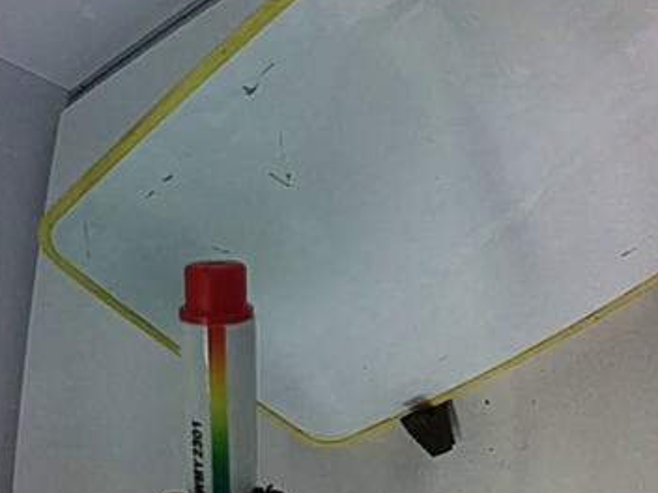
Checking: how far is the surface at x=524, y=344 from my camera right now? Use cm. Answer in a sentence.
Measured from the camera, the surface at x=524, y=344 is 30.9 cm away.

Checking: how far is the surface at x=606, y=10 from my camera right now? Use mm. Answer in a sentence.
The surface at x=606, y=10 is at a depth of 194 mm.

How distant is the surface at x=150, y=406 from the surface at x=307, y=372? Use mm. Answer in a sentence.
As the crow flies, the surface at x=307, y=372 to the surface at x=150, y=406 is 245 mm.

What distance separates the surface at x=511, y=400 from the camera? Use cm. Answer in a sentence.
The distance between the lens and the surface at x=511, y=400 is 33.2 cm.

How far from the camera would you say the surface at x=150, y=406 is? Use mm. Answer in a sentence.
The estimated depth of the surface at x=150, y=406 from the camera is 513 mm.

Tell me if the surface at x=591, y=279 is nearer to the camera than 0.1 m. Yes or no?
No.

